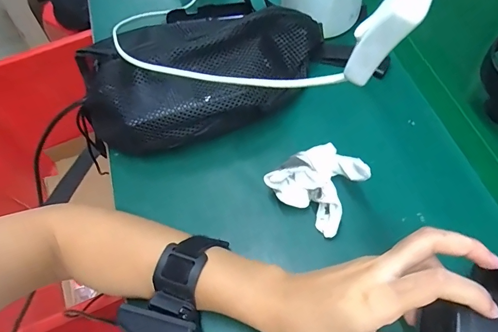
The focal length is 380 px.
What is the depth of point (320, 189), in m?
0.33
